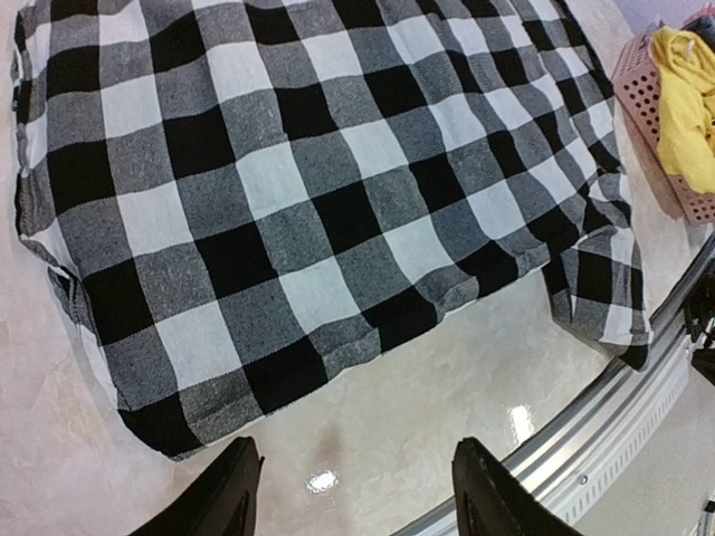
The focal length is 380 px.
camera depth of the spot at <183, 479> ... 19.1 centimeters.
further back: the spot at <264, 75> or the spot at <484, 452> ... The spot at <264, 75>.
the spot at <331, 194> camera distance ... 23.9 centimeters.
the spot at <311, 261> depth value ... 23.0 centimeters.
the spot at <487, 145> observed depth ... 28.1 centimeters.
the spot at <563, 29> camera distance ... 35.1 centimeters.
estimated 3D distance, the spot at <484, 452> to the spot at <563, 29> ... 47.7 centimeters.
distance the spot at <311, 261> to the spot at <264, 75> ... 12.7 centimeters.
